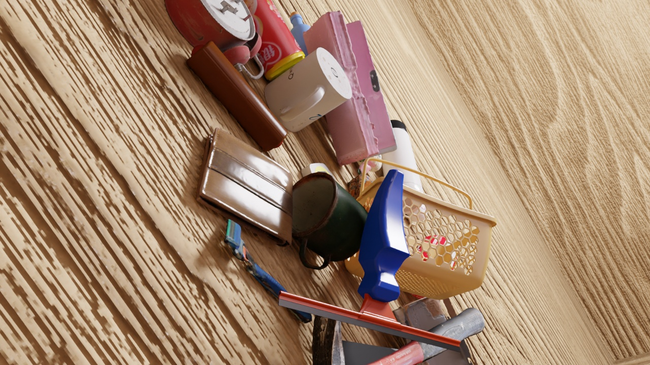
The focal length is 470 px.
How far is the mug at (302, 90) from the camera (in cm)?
66.0
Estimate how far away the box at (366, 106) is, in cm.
75.9
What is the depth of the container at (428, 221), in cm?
65.1
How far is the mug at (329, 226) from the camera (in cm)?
55.3
